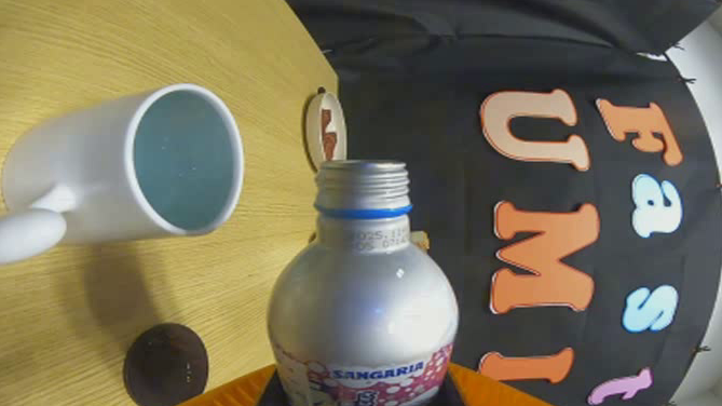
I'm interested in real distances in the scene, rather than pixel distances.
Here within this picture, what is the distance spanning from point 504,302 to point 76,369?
0.898 metres

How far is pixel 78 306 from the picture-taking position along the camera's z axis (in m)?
0.153

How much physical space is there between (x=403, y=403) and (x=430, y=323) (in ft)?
0.123

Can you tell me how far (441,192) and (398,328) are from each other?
831 millimetres

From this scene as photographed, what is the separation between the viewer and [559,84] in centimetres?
86.6

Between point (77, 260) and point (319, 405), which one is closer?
point (319, 405)

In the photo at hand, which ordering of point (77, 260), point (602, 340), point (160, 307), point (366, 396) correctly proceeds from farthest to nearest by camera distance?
point (602, 340) > point (160, 307) > point (77, 260) > point (366, 396)

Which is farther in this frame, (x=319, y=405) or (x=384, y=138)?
(x=384, y=138)

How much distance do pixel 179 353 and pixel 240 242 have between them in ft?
0.584

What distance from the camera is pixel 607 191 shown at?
806 millimetres

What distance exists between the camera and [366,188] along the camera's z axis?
0.100 metres

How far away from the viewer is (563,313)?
78.0 centimetres

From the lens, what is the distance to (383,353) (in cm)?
9.2

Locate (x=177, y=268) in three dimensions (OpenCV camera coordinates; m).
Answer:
(-0.161, 0.062, 0.270)

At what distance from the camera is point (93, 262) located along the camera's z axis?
0.174 meters

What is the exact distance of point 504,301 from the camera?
32.12 inches

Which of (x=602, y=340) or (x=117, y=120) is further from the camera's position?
(x=602, y=340)

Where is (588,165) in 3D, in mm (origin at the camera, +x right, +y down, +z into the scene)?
(637, -138, 818)

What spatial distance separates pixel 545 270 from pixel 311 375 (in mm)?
885

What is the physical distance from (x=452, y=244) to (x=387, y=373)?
0.816 m

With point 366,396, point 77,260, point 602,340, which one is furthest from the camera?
point 602,340

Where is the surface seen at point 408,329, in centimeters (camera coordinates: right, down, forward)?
(1.4, 4.2, 9.5)

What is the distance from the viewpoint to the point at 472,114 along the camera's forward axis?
90.7cm
